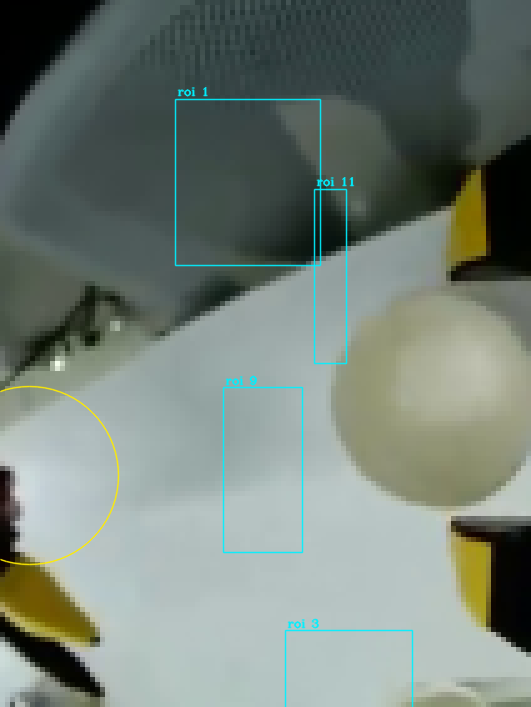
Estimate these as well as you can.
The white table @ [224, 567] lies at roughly 284 millimeters from the camera.
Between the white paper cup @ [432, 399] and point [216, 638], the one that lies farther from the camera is point [216, 638].
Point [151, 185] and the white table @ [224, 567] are 260 millimeters apart.
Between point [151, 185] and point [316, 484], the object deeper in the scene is point [316, 484].
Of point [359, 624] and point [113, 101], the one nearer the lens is point [113, 101].
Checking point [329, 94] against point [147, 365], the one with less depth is point [329, 94].
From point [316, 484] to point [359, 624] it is 108 millimeters.
